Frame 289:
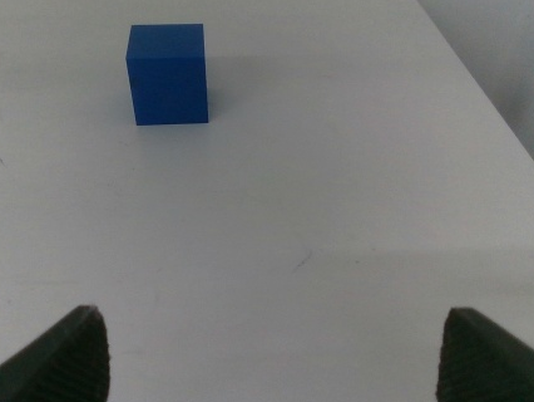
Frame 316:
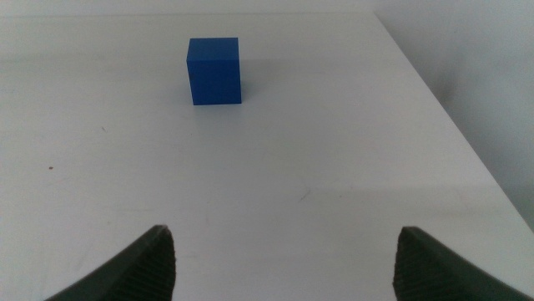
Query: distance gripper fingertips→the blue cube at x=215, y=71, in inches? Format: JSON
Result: {"result_in": 11.0}
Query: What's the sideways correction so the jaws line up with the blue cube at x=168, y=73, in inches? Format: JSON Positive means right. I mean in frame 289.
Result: {"right_in": -2.3}
